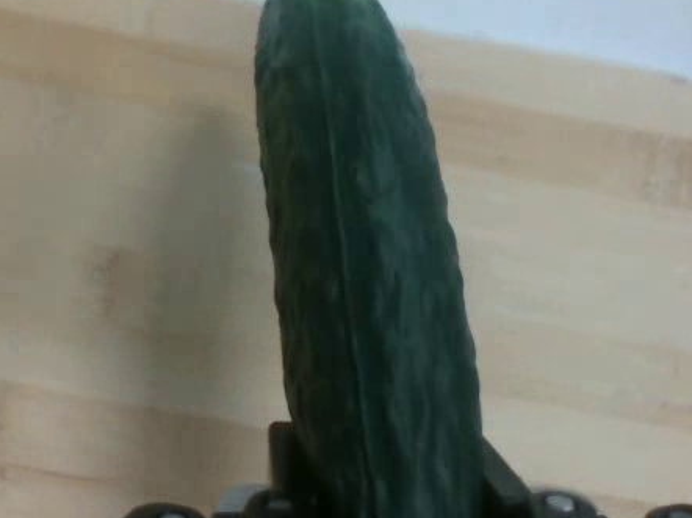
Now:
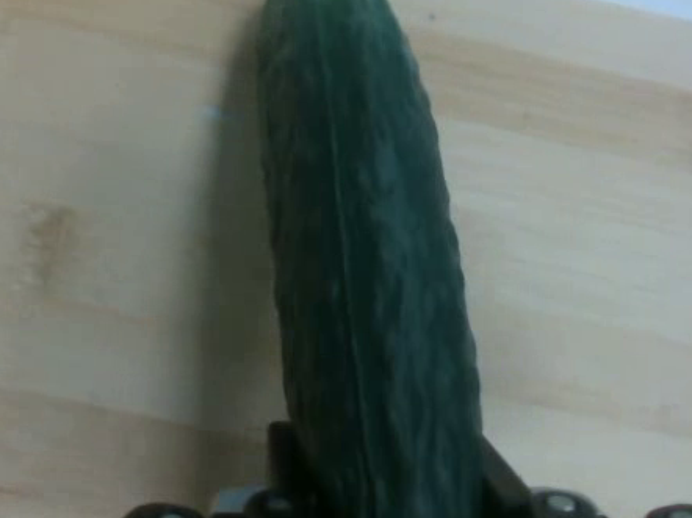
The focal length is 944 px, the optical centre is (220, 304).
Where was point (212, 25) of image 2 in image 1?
[237, 92]
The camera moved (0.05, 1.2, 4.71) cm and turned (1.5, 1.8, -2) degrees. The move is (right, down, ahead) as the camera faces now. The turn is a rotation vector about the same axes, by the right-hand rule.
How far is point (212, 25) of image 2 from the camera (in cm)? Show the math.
Same point in image 1: (237, 92)
Lens distortion: small
Without the rotation = (237, 92) rotated by (-1.5, -1.8, 2) degrees = (214, 118)
Parallax in y = 118 − 25 = 93 px
Pixels from centre = 118 − 304 = -186 px
Depth = (focal length × move down − pixels from centre × move ahead) ÷ parallax = (944 × 1.2 − (-186) × 4.71) ÷ 93 = (1132.8 − (-876.06)) ÷ 93 = 2008.86 ÷ 93 = 21.6 cm
